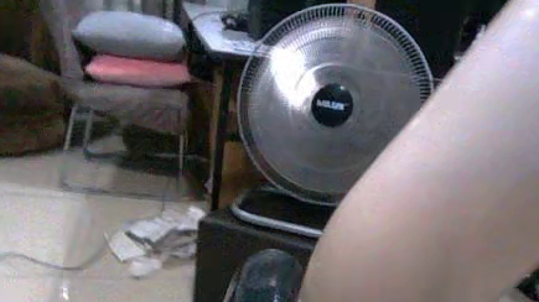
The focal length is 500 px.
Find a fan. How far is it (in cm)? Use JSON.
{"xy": [338, 77], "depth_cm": 107.7}
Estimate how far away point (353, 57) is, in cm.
107.0
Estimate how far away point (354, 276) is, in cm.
6.0
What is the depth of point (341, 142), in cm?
109.3
